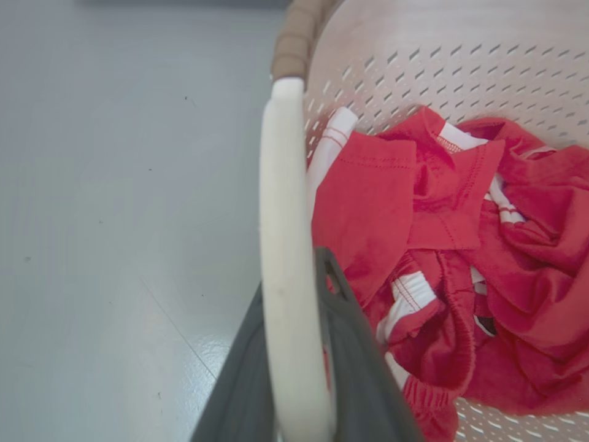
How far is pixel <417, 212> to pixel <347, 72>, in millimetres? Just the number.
93
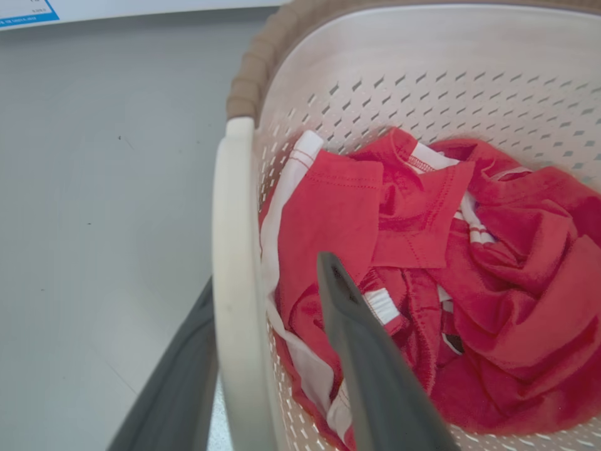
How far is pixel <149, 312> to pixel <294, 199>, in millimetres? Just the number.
116
